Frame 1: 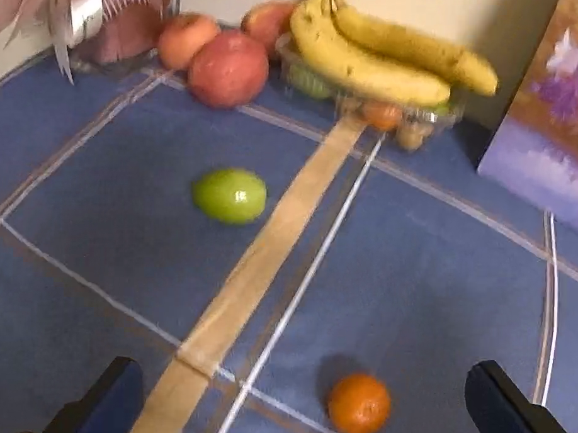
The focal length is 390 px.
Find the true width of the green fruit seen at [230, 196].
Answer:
5.2 centimetres
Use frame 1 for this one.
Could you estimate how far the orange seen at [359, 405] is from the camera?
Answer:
19.0 centimetres
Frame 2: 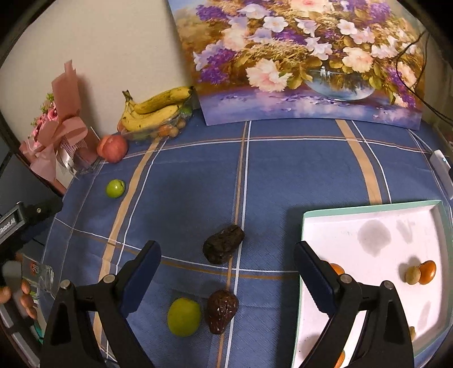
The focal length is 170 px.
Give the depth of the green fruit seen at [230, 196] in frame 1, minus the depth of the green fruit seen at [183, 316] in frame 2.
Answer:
10.4 centimetres
